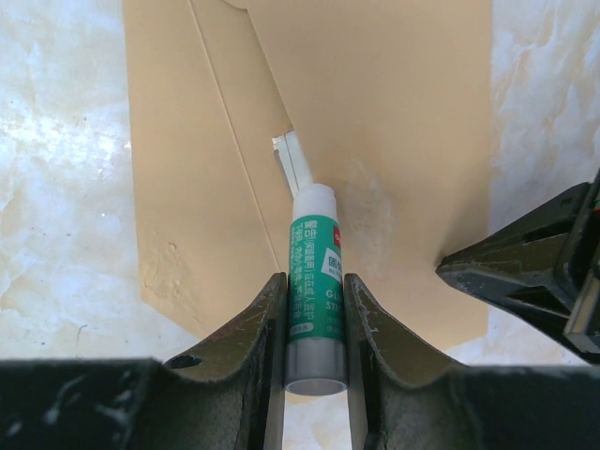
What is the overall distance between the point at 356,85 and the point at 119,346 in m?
0.16

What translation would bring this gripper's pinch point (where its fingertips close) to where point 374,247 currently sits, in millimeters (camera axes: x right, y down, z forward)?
(30, -10, 47)

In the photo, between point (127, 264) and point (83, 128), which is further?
point (127, 264)

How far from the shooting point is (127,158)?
15.6 centimetres

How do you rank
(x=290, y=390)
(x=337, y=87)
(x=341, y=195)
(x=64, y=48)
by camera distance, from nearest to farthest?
1. (x=290, y=390)
2. (x=64, y=48)
3. (x=337, y=87)
4. (x=341, y=195)

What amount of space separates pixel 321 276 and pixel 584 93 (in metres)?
0.16

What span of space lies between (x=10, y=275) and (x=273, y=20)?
0.468ft

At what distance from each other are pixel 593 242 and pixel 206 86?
5.74 inches

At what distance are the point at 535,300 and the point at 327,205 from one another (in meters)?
0.10

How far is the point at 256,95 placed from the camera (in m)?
0.15

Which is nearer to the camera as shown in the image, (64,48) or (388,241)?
(64,48)

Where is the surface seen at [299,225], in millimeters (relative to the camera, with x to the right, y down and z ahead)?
(0, 0, 142)

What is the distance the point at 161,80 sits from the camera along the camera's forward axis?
14.6 cm

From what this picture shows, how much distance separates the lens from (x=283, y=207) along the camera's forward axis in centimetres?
17.7

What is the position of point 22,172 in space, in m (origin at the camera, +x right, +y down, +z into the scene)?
(-0.099, -0.019, 0.152)

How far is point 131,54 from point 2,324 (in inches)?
5.00

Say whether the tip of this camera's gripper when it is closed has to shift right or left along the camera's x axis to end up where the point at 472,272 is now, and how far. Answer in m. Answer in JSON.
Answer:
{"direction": "right", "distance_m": 0.071}

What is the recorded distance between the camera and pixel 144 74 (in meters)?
0.14

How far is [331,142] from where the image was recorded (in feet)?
0.55

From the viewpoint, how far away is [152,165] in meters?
0.16

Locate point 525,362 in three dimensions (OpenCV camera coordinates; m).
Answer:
(0.158, 0.096, 0.270)

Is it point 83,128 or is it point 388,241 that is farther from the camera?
point 388,241

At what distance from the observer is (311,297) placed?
0.409 feet

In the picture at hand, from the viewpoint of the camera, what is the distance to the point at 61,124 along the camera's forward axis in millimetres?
147

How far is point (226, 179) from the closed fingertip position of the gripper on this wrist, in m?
0.06

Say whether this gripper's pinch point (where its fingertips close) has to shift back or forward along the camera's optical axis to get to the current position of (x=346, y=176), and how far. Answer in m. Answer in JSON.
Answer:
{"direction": "forward", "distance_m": 0.027}

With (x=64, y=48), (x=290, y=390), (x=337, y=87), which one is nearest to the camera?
(x=290, y=390)
